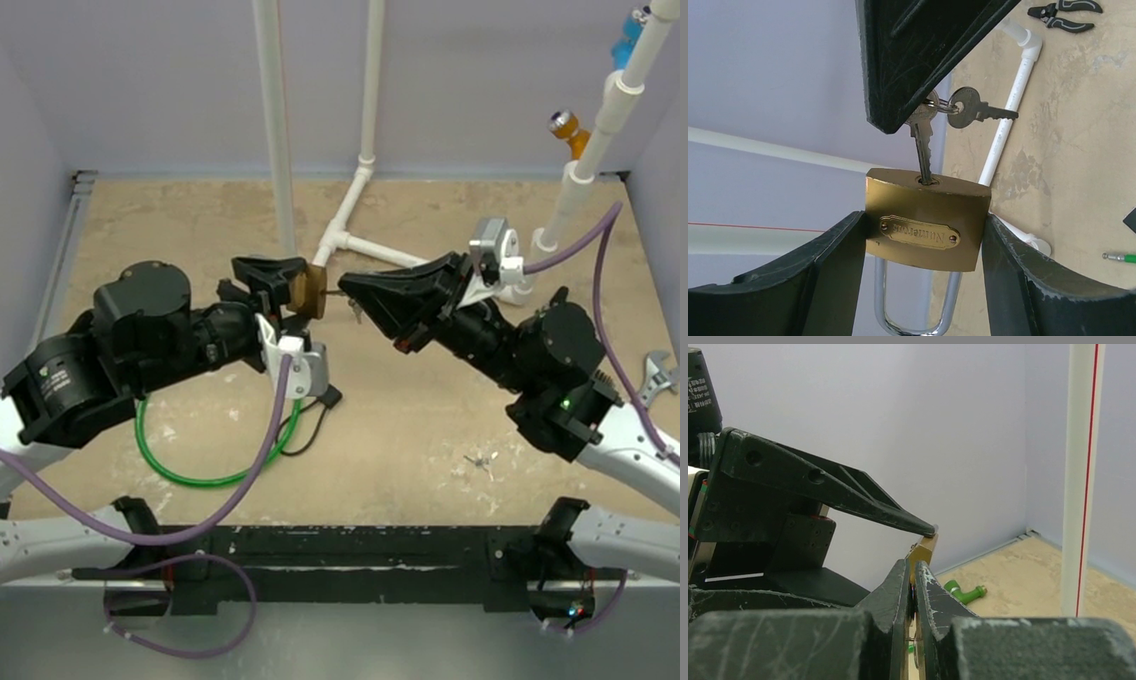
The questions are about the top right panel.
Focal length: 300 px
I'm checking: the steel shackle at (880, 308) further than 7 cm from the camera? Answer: yes
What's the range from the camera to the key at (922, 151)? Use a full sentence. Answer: The distance between the camera and the key at (922, 151) comes out to 13.1 cm.
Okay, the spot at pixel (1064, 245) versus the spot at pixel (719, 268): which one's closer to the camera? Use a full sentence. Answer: Of the spot at pixel (1064, 245) and the spot at pixel (719, 268), the shallower in depth is the spot at pixel (1064, 245).
